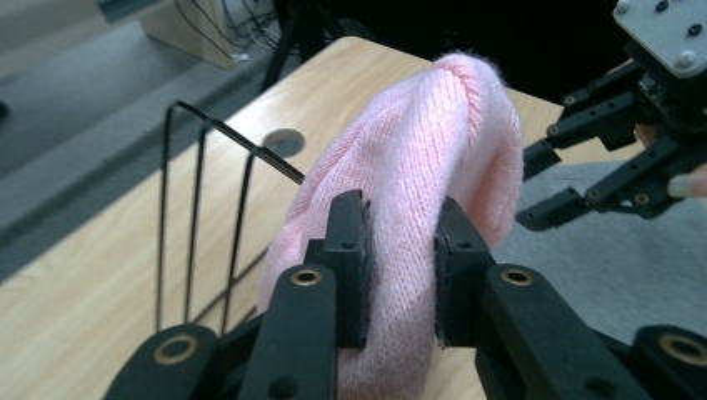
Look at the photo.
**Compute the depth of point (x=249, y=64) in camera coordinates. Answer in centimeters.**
157.5 cm

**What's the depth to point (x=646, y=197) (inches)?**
7.8 in

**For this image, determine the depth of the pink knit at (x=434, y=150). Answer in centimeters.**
9.4 cm

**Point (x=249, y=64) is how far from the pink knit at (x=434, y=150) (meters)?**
1.661 m

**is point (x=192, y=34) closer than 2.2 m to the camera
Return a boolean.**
true

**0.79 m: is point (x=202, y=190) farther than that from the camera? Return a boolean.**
false

